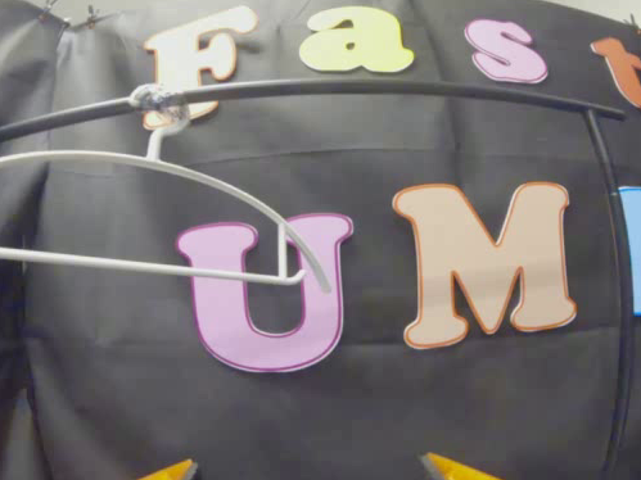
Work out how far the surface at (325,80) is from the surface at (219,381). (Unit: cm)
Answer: 56.5
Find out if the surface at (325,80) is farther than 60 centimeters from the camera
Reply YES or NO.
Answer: NO.
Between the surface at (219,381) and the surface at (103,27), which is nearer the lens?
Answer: surface at (219,381)
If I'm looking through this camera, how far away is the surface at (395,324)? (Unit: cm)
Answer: 66.6
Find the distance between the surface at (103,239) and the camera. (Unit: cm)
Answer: 70.2
